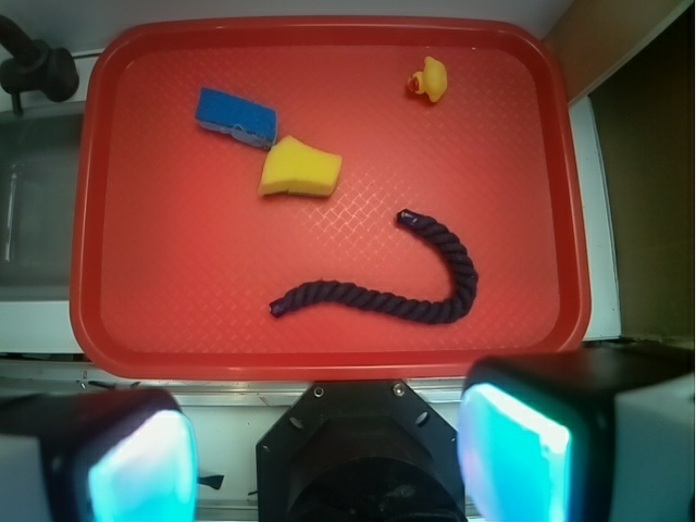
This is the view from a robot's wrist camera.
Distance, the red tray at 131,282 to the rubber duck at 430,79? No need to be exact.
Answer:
290 millimeters
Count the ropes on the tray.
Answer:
There is one rope on the tray.
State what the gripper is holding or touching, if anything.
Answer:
The gripper is not holding anything.
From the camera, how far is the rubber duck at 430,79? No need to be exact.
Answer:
280 millimeters
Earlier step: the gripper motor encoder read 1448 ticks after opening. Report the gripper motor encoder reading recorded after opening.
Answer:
The encoder read 1448 ticks after opening.
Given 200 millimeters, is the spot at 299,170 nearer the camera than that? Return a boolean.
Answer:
false
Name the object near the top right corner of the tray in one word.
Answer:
Duck
